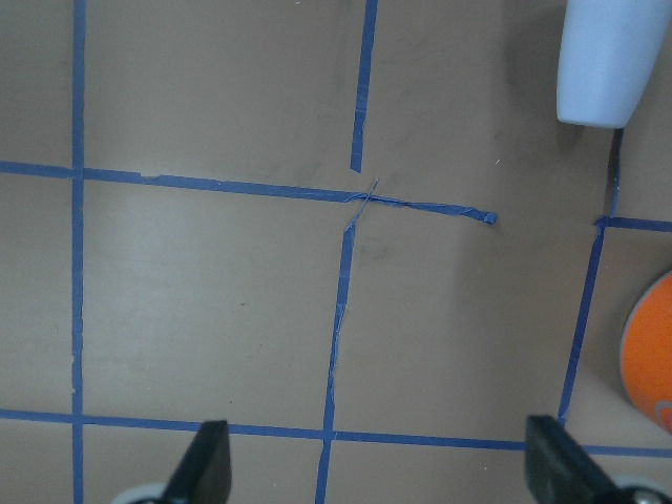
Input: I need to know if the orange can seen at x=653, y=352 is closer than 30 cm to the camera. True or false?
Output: False
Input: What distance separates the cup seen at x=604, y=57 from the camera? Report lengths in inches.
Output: 14.4
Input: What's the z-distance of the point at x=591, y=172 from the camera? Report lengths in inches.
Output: 17.5
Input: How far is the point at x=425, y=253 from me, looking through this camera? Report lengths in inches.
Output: 17.8
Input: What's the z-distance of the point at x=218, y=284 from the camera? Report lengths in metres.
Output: 0.449
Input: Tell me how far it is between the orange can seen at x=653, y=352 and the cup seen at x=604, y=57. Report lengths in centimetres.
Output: 25.0
